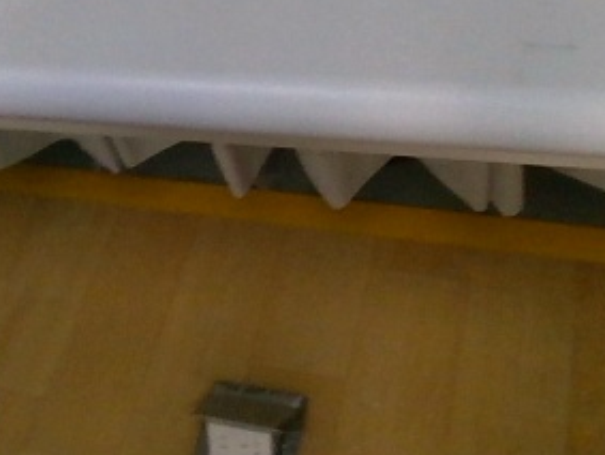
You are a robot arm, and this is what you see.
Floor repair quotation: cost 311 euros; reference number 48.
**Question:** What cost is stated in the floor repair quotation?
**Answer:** 311 euros

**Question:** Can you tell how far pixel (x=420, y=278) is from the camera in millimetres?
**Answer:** 989 millimetres

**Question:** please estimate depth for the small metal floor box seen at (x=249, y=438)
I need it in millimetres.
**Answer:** 923 millimetres

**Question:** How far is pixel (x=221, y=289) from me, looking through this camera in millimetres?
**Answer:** 1005 millimetres

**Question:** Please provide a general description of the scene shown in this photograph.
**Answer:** The photograph looks down past the edge of a pale, smooth surface towards a wooden floor. Whitish, curtain-like folds hang beyond the edge, in front of a dark gap and a yellowish-orange strip. A small dark-framed object with a light panel is partly visible at the bottom of the image.

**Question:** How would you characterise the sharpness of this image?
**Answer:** Rather blurry and soft.

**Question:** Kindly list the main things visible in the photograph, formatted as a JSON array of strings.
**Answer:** ["pale smooth surface with a rounded edge", "whitish hanging folds", "yellowish-orange strip", "wooden floor", "small dark-framed object with a light panel"]

